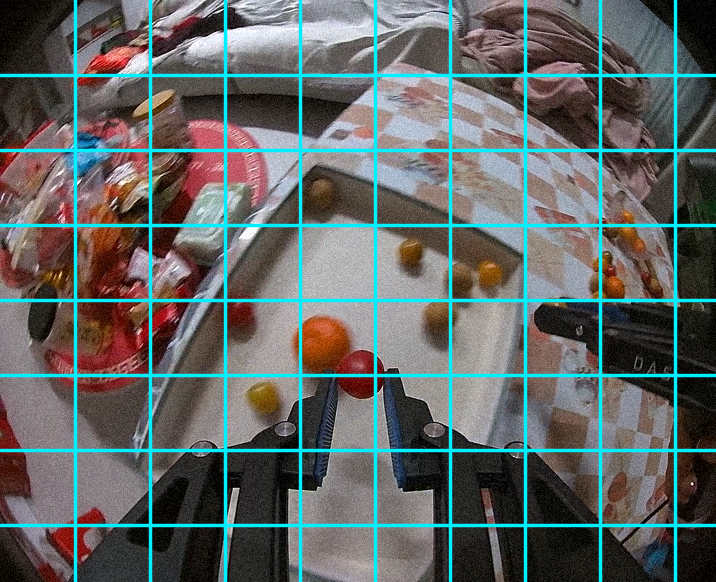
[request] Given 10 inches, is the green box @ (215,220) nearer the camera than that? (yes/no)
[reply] No
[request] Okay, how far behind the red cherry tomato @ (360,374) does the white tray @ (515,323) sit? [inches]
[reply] 3.1
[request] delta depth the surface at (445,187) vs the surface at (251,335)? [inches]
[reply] 3.3
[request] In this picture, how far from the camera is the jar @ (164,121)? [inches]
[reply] 15.1
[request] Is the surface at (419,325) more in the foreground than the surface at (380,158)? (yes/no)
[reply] Yes
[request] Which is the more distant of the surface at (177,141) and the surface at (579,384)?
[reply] surface at (177,141)
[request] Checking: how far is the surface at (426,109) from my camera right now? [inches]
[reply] 13.5
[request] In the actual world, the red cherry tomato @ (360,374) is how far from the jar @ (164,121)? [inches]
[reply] 26.2
